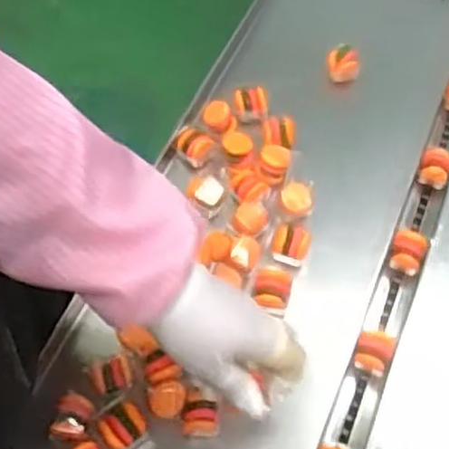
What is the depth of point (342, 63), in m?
0.710
